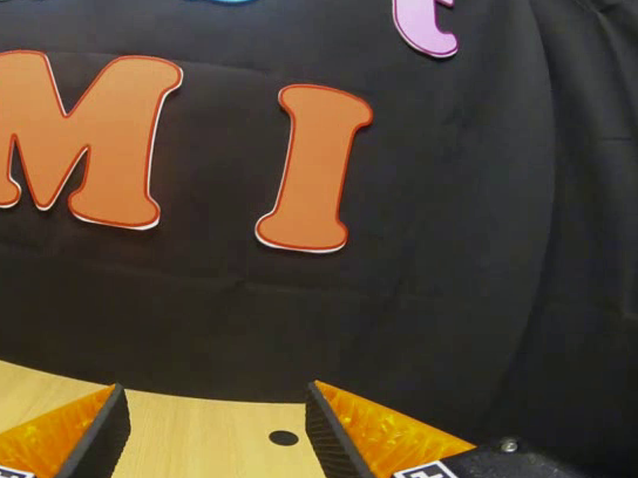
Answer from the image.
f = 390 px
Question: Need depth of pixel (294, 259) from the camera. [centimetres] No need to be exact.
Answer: 61 centimetres

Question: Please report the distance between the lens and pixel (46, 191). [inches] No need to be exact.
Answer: 18 inches

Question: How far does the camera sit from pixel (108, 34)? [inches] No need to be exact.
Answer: 18 inches

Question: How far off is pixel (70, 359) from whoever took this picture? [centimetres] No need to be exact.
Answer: 56 centimetres

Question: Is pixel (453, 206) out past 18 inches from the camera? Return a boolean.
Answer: true

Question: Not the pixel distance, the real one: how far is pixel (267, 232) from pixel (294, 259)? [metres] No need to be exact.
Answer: 0.07 metres

